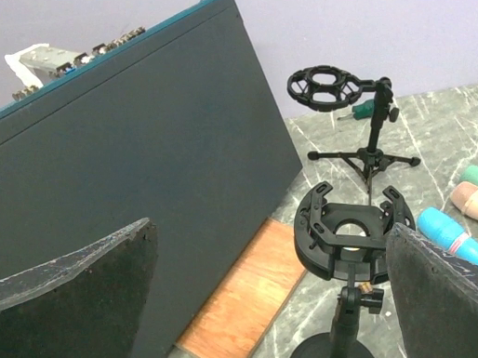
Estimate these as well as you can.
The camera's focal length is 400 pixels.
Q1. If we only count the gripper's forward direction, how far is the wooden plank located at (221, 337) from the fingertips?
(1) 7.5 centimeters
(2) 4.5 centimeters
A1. 1

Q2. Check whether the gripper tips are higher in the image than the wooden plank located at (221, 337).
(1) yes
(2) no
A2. 1

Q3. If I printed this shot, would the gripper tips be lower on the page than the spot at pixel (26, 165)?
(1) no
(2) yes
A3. 2

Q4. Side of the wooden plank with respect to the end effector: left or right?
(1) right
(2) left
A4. 2

